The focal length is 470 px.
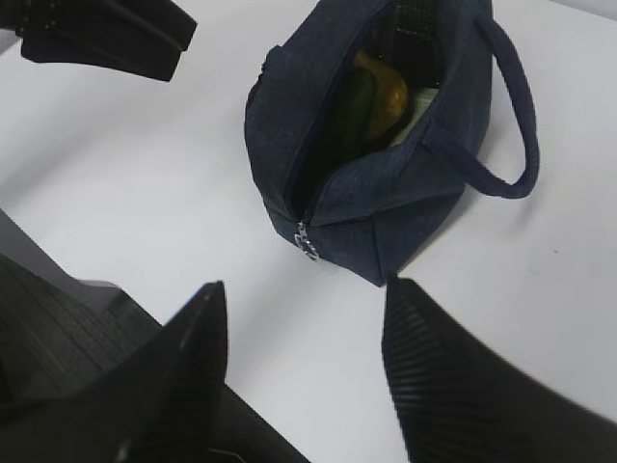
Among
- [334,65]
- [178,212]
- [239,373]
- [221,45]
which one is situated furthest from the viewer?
[221,45]

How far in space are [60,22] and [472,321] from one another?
37.0 cm

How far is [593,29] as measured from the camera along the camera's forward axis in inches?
22.27

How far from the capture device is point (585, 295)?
41.0 cm

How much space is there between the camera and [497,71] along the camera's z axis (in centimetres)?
55.1

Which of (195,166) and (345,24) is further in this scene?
(195,166)

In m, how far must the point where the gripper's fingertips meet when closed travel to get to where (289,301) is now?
0.338

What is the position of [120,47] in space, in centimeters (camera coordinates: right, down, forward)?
(-9.2, -8.0, 23.1)

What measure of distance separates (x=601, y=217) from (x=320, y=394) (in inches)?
11.95

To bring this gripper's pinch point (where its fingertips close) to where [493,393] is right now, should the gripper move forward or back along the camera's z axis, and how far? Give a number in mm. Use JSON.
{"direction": "back", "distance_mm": 50}

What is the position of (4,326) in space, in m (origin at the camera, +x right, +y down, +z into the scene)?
(-0.944, 0.347, 1.469)

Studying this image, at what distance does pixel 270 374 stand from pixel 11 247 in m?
0.349

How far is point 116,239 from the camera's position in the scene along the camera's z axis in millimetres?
524

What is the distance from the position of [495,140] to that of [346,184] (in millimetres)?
270

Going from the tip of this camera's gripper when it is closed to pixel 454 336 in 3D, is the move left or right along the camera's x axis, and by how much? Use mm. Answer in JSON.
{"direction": "right", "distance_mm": 28}

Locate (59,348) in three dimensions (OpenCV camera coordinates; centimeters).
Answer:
(-73.6, 39.5, 139.7)

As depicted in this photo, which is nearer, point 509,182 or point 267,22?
point 509,182

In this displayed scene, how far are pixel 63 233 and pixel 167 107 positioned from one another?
0.651 ft

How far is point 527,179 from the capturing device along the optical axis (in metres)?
0.350

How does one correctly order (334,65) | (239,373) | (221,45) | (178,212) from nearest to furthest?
(334,65) → (239,373) → (178,212) → (221,45)

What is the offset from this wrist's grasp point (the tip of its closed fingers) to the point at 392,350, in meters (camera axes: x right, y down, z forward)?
(0.020, 0.007, -0.010)

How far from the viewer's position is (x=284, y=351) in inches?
16.90

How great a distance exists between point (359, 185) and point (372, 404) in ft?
0.659

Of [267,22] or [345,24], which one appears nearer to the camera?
[345,24]

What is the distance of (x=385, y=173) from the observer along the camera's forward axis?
0.961ft

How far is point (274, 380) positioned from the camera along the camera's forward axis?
0.418 m

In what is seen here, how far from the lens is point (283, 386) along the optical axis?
0.414m
